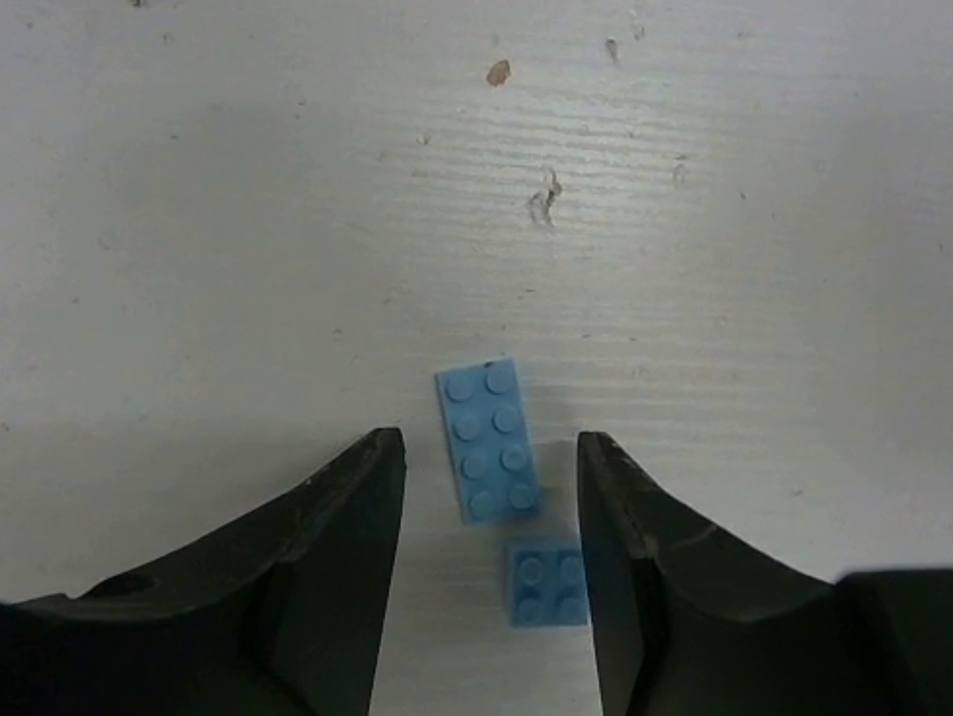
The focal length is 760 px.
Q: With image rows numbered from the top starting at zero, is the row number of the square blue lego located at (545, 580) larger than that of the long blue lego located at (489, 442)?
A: yes
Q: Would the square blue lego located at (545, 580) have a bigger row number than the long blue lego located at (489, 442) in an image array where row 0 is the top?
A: yes
